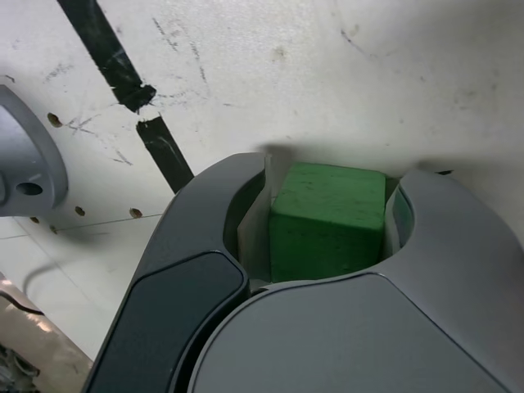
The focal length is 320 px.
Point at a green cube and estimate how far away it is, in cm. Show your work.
Pixel: (327, 216)
Edge pixels: (269, 221), (384, 225)
Span in pixels = sqrt((384 - 269)^2 + (225 - 221)^2) = 115 px
Actual span ≈ 3.8 cm
Depth = focal length * actual span / span in pixels = 320 * 3.8 / 115 = 10.6 cm
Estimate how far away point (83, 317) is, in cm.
33.4
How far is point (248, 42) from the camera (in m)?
0.119
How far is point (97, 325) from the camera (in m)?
0.333
